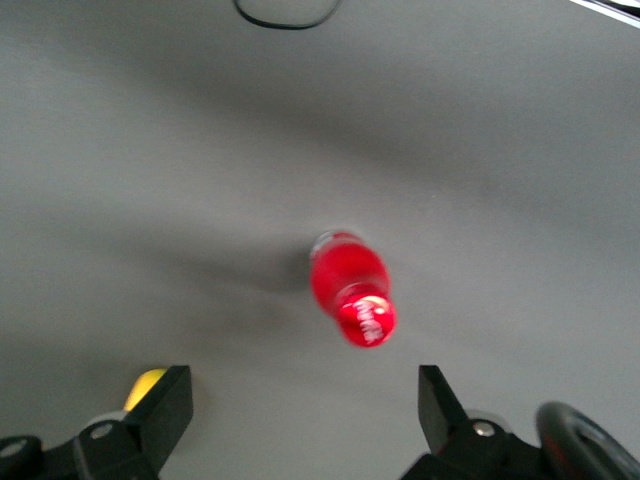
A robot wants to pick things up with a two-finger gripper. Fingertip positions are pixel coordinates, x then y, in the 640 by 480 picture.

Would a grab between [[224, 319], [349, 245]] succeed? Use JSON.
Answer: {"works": false, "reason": "misses"}

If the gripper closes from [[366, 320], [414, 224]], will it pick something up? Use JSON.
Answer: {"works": false, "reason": "finger_hits_object"}

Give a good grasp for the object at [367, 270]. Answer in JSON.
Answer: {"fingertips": [[325, 342], [391, 265]]}

